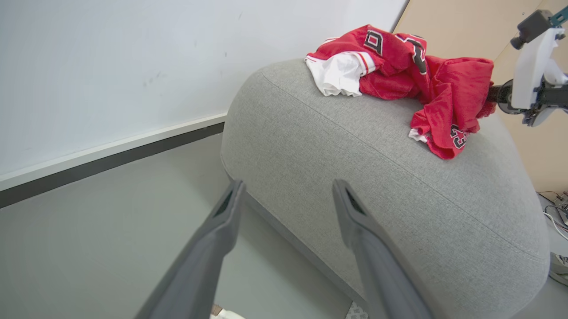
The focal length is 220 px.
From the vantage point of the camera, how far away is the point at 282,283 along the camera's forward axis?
44.2 centimetres

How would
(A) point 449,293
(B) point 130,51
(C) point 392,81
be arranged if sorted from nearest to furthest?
1. (A) point 449,293
2. (C) point 392,81
3. (B) point 130,51

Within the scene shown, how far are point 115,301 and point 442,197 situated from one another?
0.510 metres

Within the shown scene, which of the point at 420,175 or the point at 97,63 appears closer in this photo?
the point at 420,175

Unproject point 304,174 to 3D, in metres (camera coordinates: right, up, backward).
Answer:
(0.030, -0.008, -0.332)

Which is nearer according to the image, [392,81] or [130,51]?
[392,81]

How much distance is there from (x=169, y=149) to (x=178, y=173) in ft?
0.319

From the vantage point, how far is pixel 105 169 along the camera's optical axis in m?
0.493

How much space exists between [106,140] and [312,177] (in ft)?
1.497

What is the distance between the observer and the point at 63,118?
1.220 feet

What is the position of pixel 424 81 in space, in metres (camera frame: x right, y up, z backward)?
(0.212, 0.134, -0.321)

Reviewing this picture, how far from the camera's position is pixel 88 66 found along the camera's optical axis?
0.356 m

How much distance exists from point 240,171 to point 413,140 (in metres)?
0.300

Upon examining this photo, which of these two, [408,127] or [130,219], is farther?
[130,219]

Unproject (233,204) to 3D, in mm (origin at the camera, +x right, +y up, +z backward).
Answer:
(-21, -15, -90)

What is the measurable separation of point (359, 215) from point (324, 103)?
0.274m

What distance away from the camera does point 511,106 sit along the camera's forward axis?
0.271m

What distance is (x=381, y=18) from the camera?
3.750 feet

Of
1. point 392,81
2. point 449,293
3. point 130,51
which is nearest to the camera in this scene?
point 449,293

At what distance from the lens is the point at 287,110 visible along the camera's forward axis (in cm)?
33.3

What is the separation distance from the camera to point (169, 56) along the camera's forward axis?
17.81 inches

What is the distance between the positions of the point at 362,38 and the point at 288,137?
0.205 m

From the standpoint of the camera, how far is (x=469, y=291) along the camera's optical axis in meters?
0.252
